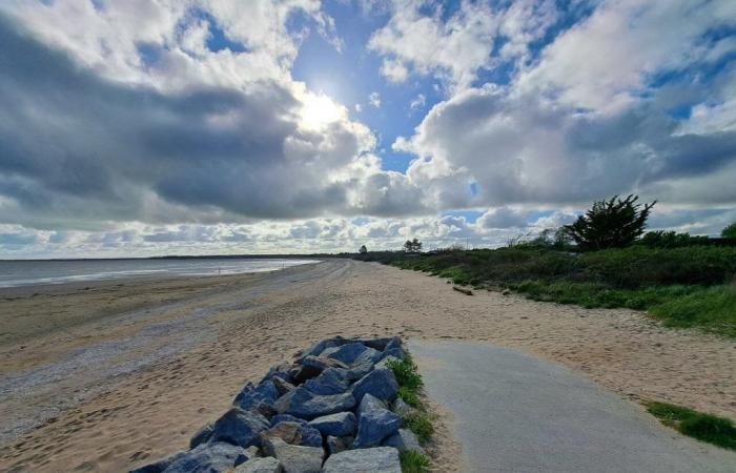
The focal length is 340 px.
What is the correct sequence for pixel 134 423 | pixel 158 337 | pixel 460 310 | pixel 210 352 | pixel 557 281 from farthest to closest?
pixel 557 281
pixel 460 310
pixel 158 337
pixel 210 352
pixel 134 423

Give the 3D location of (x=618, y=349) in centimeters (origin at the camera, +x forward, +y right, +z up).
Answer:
(856, 625, -282)

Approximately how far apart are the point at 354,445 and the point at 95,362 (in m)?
10.0

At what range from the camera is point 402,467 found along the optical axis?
11.8ft

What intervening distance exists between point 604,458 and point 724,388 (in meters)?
4.31

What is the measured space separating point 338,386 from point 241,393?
1.50m

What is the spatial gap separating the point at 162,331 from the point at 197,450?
38.2 ft

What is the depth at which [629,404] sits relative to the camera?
5273mm

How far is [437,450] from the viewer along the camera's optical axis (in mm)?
3977

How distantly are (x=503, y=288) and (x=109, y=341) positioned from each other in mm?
18877

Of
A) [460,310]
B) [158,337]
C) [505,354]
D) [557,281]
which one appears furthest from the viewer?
[557,281]

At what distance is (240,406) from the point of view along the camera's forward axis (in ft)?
16.9

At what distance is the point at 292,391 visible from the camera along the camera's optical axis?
501 centimetres

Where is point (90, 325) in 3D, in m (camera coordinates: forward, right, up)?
(15.73, -12.69, -4.07)

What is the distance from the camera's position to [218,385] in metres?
6.96

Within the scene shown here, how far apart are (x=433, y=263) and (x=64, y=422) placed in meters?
43.5

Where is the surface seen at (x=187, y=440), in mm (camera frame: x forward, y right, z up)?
(4801, -2521, -2859)

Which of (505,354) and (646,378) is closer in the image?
(646,378)

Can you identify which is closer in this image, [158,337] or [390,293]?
[158,337]

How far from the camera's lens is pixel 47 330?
49.2 feet

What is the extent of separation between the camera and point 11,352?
38.7 feet

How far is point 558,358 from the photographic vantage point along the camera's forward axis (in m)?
7.83

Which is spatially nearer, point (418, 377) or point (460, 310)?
point (418, 377)
